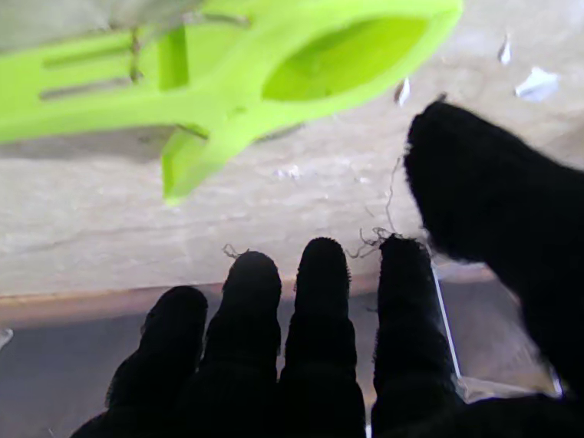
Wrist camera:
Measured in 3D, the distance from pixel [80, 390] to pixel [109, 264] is 175mm.
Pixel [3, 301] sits 461mm from the camera.
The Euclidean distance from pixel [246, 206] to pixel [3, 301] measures 349mm.
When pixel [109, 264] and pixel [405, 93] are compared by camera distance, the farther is pixel [109, 264].
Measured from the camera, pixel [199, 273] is 496mm away.
